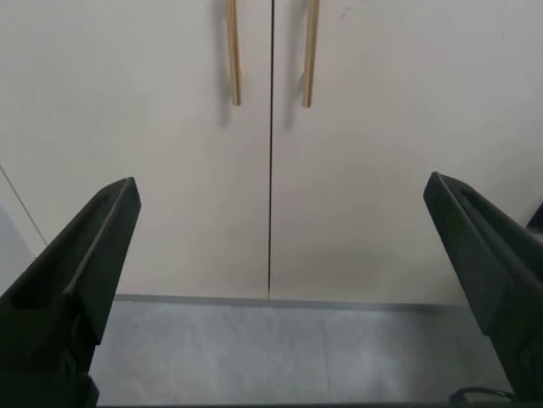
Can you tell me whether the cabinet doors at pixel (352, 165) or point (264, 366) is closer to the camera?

The cabinet doors at pixel (352, 165).

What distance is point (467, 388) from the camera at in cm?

70.3 cm.

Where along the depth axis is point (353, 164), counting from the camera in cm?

49.7 cm.

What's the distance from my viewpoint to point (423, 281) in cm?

67.5 cm.

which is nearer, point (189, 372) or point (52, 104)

Point (52, 104).

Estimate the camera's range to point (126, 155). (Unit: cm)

48.4 cm.

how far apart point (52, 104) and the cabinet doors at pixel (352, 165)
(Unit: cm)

36.5 cm.

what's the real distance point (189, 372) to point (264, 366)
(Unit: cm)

14.1 cm.

